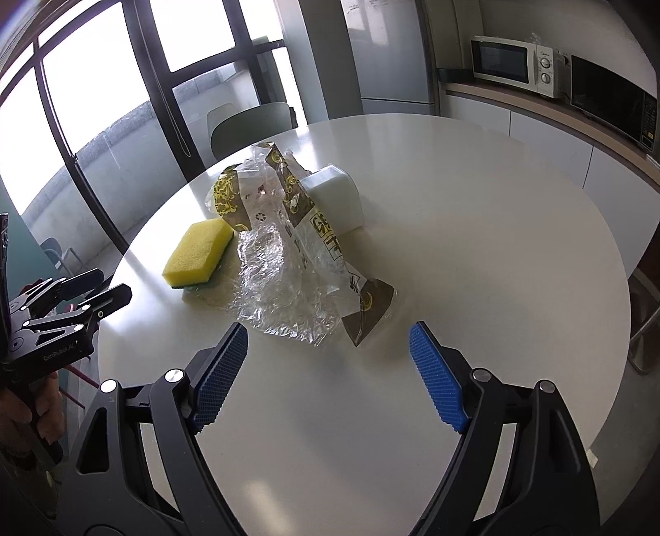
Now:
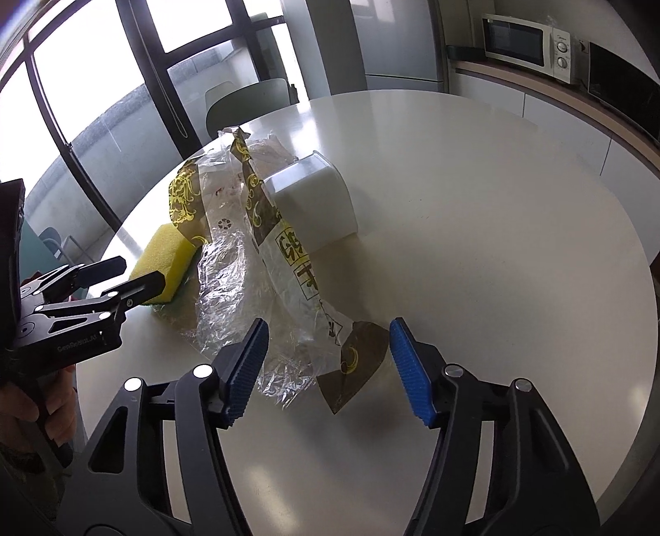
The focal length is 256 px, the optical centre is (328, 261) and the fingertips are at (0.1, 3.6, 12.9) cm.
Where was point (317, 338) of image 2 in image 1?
[341, 288]
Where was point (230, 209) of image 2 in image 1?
[264, 206]
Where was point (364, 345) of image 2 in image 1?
[376, 292]
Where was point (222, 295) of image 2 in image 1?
[261, 268]
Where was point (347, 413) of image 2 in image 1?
[365, 348]
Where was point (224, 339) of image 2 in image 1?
[261, 302]
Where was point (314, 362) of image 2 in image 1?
[339, 307]
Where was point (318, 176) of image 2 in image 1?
[336, 180]
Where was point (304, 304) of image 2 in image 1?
[330, 265]
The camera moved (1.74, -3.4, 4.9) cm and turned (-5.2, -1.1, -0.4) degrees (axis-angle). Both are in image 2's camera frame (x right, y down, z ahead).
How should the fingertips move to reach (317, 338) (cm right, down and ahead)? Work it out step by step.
Same point in image 1: (341, 288)
Lens distortion: small
Corrected for the turn = (341, 288) rotated by (5.2, 1.1, 0.4) degrees = (346, 265)
Disparity in y = 265 - 338 = -73 px
Pixels from centre = 265 - 261 = 4 px
Depth = (focal length * move down - pixels from centre * move ahead) / disparity = (256 * (-3.4) - 4 * 4.9) / (-73) = (-870.4 - 19.6) / (-73) = -890 / (-73) = 12.2 cm
Right of the camera: about -0.6 cm
Down from the camera: about 3.8 cm
From the fingertips = (right, down, depth) - fingertips = (-0.6, 3.8, 12.2) - (0.1, 3.6, 12.9) = (-0.7, 0.2, -0.7) cm
If I closed now, would that point be between the fingertips? yes
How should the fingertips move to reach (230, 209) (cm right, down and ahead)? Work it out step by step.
Same point in image 1: (264, 206)
Lens distortion: too large to triangulate
Depth: about 15.2 cm
Right of the camera: about -6.2 cm
Down from the camera: about -3.3 cm
From the fingertips = (right, down, depth) - fingertips = (-6.2, -3.3, 15.2) - (0.1, 3.6, 12.9) = (-6.3, -6.9, 2.3) cm
If I closed now, would that point be between the fingertips? no
